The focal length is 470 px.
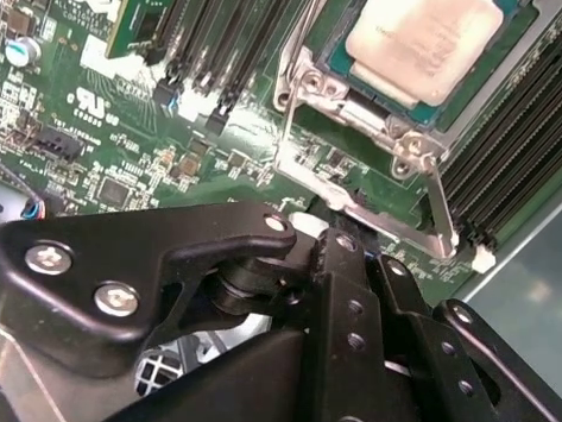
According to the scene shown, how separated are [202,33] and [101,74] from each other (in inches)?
1.71

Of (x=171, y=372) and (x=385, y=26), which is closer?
(x=385, y=26)

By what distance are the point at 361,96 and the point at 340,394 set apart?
13.2 cm

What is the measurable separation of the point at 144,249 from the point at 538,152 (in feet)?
0.543

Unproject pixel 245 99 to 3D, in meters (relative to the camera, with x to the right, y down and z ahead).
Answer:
(-0.013, -0.043, 0.185)

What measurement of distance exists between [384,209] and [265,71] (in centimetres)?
7.7

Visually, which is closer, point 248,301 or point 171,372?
point 248,301

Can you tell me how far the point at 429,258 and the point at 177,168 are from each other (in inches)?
4.73

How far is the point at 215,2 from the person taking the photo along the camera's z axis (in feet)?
0.545

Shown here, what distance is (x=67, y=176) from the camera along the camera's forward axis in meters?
0.208

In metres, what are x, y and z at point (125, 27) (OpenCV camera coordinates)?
(-0.046, -0.054, 0.145)

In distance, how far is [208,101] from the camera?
18.1cm

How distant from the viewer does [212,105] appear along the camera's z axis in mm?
183

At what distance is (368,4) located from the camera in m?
0.158

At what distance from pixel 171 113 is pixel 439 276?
14.1cm

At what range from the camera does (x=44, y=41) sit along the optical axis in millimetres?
180

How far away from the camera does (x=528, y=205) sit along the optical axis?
0.650 feet

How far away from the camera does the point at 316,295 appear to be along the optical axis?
0.095 meters

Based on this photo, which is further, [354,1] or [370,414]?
[354,1]

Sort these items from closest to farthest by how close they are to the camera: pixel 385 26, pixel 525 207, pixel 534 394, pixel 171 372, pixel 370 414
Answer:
pixel 370 414 → pixel 534 394 → pixel 385 26 → pixel 525 207 → pixel 171 372

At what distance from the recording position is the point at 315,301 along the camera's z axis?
3.67 inches

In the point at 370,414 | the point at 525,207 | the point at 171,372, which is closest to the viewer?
the point at 370,414

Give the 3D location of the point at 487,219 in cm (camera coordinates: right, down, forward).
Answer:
(9.1, 0.4, 20.2)
